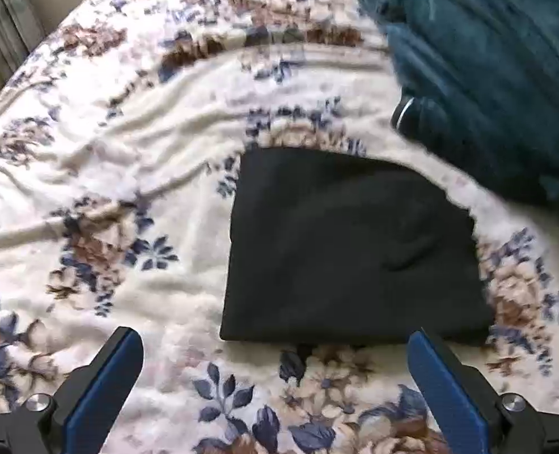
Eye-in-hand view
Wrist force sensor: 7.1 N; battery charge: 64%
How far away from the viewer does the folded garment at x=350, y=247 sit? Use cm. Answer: 39.2 cm
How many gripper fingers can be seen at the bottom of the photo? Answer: Two gripper fingers can be seen.
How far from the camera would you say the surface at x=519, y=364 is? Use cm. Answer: 33.8 cm
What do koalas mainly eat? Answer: Koalas mainly eat eucalyptus leaves.
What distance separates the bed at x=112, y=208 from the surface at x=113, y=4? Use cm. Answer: 85.8 cm
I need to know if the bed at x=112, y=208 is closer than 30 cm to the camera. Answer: no
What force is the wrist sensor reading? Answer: The wrist force sensor is reading 7.1 N.
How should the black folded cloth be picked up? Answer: Pinch it gently through all its layers and lift slowly so that it stays folded.
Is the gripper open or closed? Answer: It is open.
